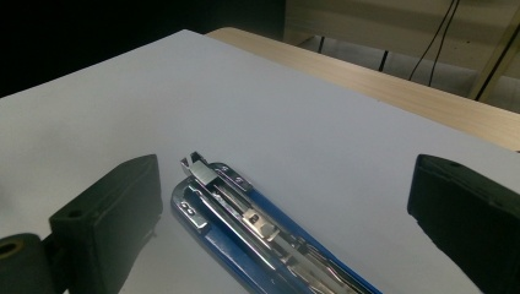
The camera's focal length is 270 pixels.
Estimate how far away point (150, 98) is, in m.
0.343
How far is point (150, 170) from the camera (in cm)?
8.0
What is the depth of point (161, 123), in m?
0.302
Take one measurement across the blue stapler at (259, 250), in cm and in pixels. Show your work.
Real span ≈ 5.2 cm
Edge pixels: (237, 278), (288, 217)
Apparent span = √((288 - 237)² + (278 - 217)²) = 80 px
